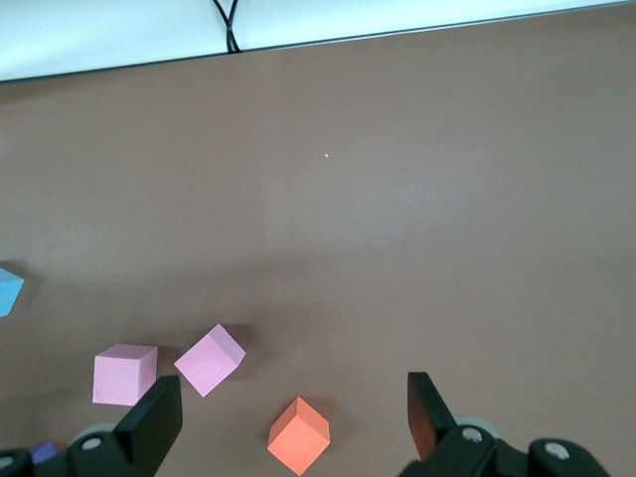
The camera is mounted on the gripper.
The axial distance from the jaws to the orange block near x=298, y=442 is 31.5 centimetres.
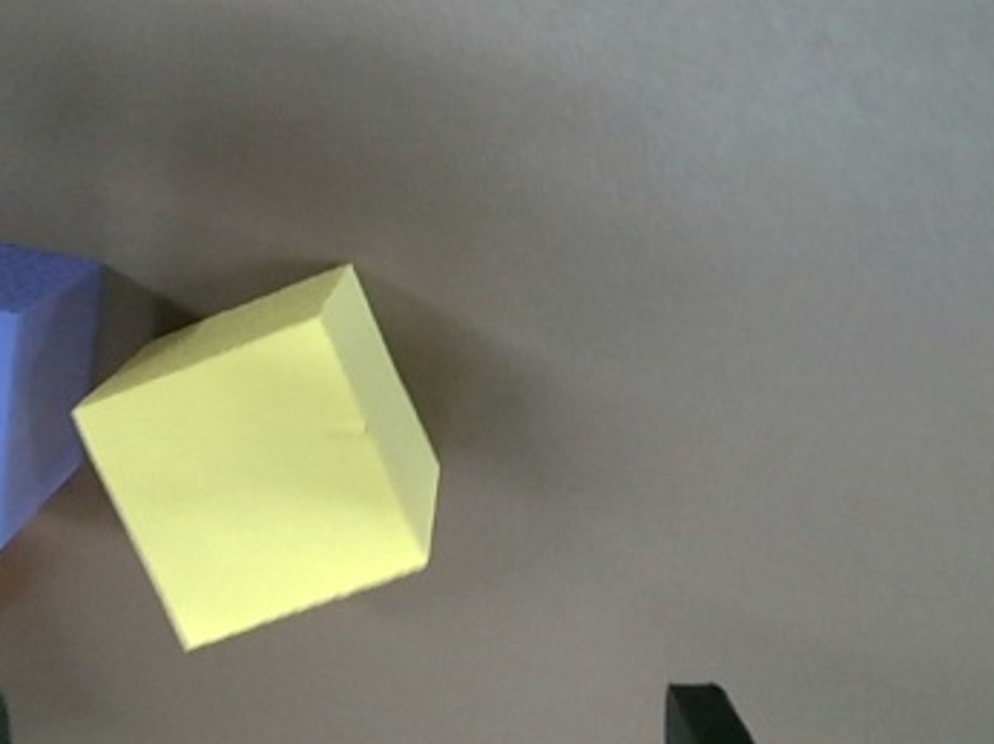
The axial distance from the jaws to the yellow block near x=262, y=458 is 8.2 centimetres.
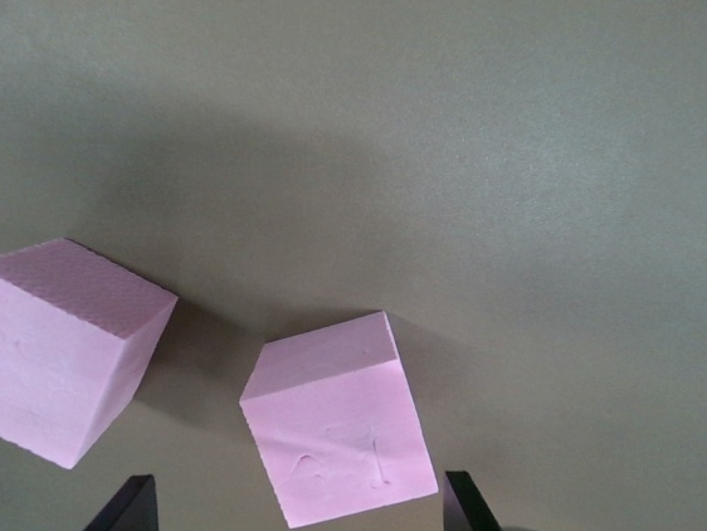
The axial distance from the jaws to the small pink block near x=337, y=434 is 2.1 centimetres.
